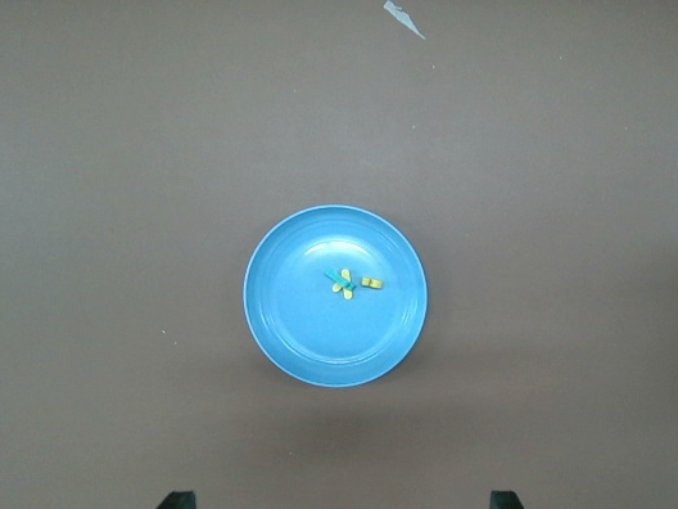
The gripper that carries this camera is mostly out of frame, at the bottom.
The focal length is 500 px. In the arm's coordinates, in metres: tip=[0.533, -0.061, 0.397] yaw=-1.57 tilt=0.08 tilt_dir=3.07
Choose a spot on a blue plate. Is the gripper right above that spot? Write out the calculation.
Blue plate: at (334, 341)
Where the gripper would land: (369, 309)
Error right in the picture ≈ -0.040 m
Error up in the picture ≈ -0.035 m
Picture right, in the arm's axes = (cos(yaw), sin(yaw)) = (cos(-1.57), sin(-1.57)) = (0.001, -1.000)
Picture up, in the arm's axes = (-sin(yaw), cos(yaw)) = (1.000, 0.001)
Move = error right * picture right + error up * picture up = -0.040 * (0.001, -1.000) + (-0.035) * (1.000, 0.001) = (-0.035, 0.040) m
New position = tip + move = (0.533, -0.061) + (-0.035, 0.040) = (0.498, -0.021) m
Distance to move = sqrt((-0.035)^2 + 0.040^2) = 0.053 m
Lined up (within 0.02 m)? 0.053 >= 0.02, so no
